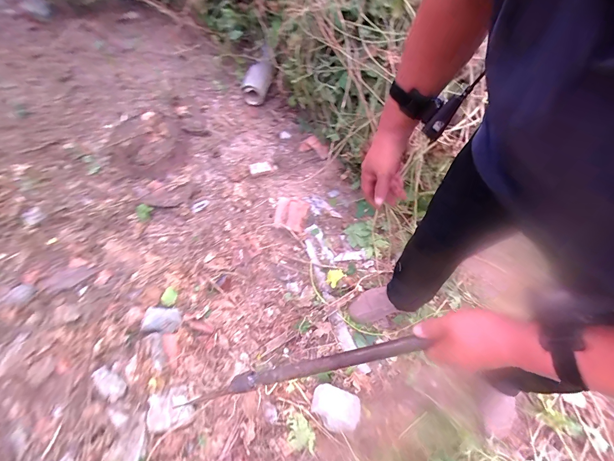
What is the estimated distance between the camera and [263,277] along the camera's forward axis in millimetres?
1060

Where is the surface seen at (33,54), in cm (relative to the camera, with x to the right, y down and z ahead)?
(-122.0, -78.5, 138.3)

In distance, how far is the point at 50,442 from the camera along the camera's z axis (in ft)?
2.705

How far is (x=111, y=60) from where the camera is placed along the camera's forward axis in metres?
1.368

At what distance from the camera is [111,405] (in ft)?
2.788

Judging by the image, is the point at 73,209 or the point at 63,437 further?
the point at 73,209

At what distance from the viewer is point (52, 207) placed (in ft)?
3.682

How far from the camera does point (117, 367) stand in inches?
35.05

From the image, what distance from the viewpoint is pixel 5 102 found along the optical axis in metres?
1.370

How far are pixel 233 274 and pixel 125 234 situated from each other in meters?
0.414

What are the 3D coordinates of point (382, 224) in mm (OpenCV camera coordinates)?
(277, -22, 1135)

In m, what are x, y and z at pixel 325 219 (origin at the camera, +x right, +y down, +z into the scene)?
(0.071, -0.042, 1.157)

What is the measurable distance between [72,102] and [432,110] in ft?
5.040

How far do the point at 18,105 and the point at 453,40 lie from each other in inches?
68.06

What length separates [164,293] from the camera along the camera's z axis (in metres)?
0.990

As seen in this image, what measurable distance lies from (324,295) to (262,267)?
9.32 inches

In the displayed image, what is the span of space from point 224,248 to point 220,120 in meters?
0.596

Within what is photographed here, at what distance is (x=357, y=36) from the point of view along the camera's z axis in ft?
3.098

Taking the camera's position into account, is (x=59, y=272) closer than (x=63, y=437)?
No

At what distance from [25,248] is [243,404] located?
2.979 feet

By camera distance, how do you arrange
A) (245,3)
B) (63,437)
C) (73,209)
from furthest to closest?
(245,3) → (73,209) → (63,437)

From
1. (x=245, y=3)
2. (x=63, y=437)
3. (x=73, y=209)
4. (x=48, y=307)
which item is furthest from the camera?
(x=245, y=3)

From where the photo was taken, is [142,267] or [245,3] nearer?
[142,267]
